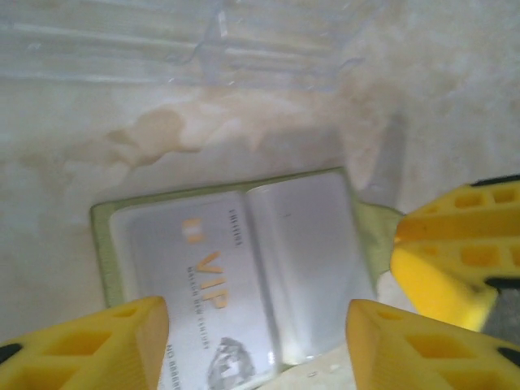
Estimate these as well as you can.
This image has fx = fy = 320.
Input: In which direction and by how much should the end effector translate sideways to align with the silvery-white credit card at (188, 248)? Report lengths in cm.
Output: 3.3 centimetres to the left
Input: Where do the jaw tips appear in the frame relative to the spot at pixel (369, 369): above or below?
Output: above
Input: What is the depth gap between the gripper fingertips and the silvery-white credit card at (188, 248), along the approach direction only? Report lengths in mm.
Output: 59 millimetres
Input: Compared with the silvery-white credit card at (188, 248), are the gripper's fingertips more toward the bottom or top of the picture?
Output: bottom
